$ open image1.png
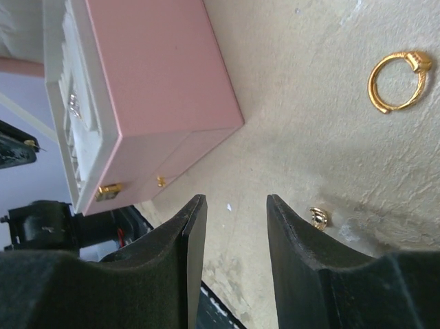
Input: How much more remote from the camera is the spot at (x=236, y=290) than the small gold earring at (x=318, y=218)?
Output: About 8.7 cm
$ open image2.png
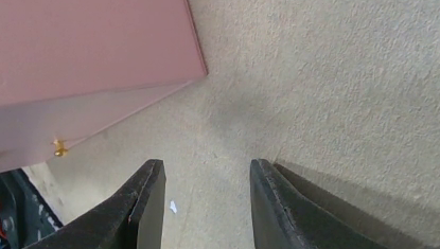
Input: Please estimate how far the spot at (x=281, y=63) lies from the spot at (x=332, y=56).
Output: About 1.9 cm
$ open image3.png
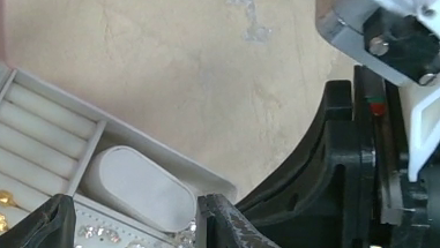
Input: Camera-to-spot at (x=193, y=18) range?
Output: About 45.3 cm
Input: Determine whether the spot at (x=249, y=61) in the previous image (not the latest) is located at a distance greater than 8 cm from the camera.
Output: Yes
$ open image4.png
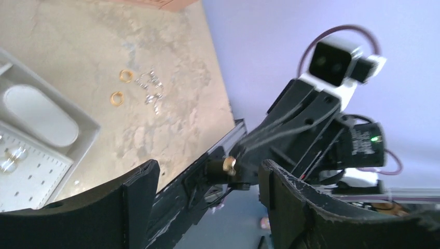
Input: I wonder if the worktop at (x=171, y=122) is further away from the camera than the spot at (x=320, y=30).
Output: No
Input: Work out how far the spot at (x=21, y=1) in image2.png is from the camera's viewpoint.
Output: About 13.2 cm
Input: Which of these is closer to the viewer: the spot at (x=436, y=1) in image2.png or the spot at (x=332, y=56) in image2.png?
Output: The spot at (x=436, y=1) in image2.png
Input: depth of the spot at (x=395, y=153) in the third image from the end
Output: About 11.3 cm
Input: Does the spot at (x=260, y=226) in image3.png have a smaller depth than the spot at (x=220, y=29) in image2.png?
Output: No
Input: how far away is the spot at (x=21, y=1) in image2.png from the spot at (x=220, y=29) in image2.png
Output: About 6.3 cm
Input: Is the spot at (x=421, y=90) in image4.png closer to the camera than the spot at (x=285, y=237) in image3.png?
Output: No
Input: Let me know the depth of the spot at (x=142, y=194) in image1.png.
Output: About 31.7 cm
